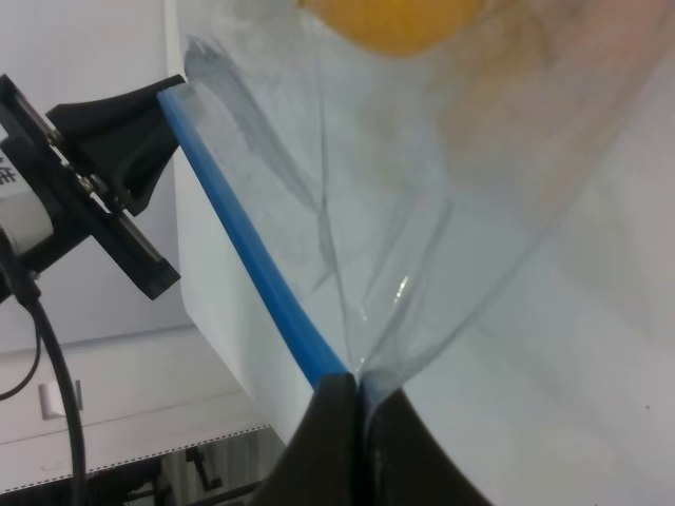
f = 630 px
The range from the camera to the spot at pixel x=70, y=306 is 0.761 metres.
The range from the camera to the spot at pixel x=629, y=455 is 0.207 metres.
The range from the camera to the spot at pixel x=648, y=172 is 0.191 metres.
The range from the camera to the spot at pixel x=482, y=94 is 0.248 metres.
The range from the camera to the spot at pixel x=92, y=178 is 0.326 metres.
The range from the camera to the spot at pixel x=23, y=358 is 0.926 metres.
